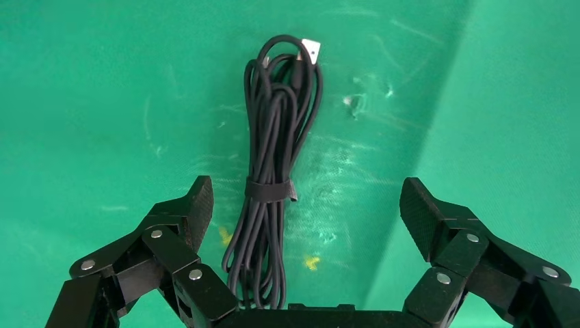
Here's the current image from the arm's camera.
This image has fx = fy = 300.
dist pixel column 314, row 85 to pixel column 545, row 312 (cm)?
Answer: around 16 centimeters
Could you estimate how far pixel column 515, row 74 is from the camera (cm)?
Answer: around 20 centimeters
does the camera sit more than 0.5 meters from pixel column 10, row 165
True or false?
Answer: false
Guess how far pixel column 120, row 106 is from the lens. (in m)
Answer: around 0.21 meters
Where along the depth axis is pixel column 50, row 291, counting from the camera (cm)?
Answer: around 24 centimeters
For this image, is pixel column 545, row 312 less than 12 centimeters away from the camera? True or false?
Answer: true
